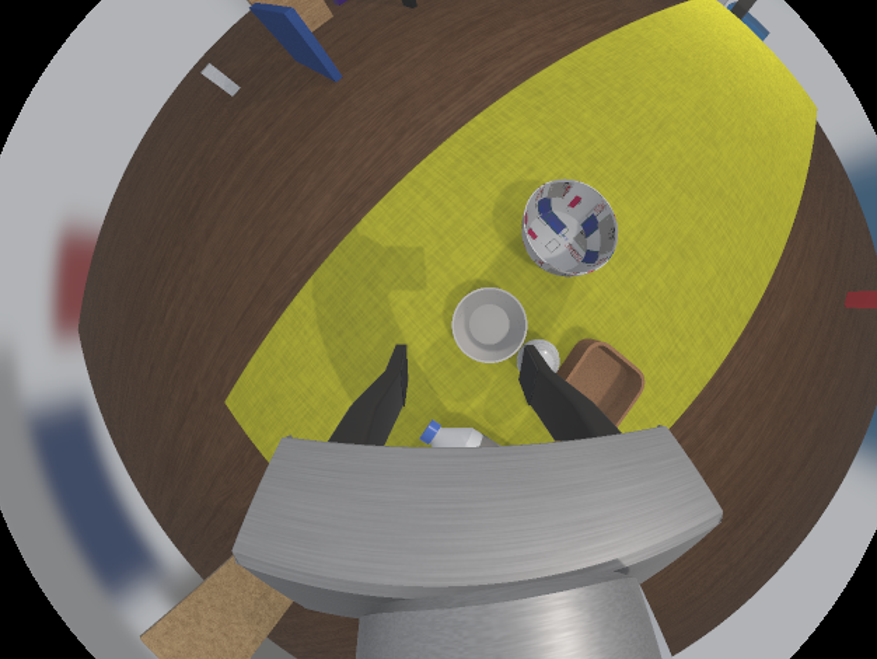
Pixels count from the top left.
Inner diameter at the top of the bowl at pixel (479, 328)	83 mm
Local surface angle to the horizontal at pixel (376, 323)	0 deg
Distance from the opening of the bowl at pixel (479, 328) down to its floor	34 mm
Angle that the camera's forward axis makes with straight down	9 deg
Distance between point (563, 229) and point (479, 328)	170 mm
